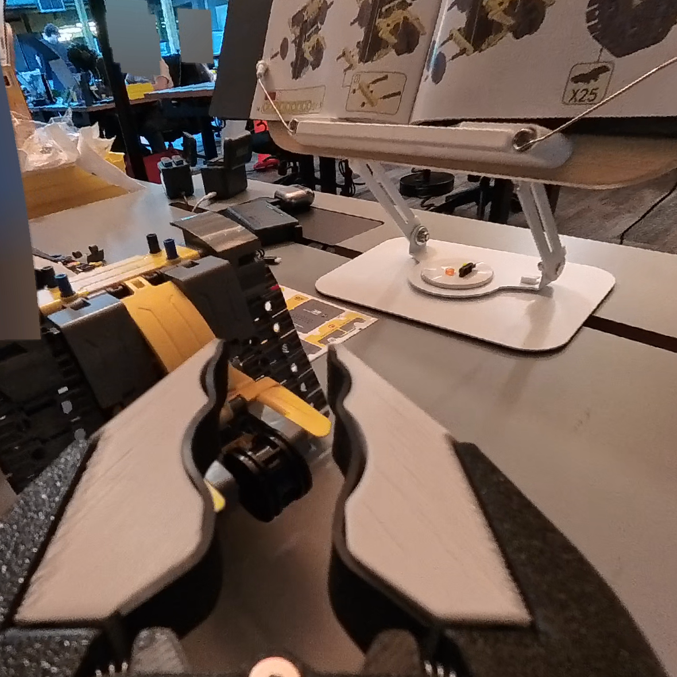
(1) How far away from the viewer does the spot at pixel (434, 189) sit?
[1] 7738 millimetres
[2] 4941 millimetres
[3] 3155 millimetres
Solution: [3] 3155 millimetres
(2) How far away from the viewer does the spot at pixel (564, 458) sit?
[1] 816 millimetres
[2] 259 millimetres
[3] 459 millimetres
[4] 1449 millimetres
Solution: [2] 259 millimetres
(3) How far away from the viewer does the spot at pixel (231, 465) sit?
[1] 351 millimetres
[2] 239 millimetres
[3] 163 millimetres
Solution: [3] 163 millimetres
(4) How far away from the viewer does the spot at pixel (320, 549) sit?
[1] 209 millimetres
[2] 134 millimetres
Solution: [1] 209 millimetres
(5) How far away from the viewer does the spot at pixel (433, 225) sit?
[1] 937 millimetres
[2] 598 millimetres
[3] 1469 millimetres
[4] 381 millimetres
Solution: [2] 598 millimetres
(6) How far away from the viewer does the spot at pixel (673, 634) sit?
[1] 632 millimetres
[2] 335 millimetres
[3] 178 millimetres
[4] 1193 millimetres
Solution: [3] 178 millimetres
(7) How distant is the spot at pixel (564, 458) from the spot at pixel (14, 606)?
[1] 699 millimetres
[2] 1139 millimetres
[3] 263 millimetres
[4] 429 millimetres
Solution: [3] 263 millimetres
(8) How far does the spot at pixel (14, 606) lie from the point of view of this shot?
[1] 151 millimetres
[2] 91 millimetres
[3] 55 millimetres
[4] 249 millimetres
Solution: [3] 55 millimetres
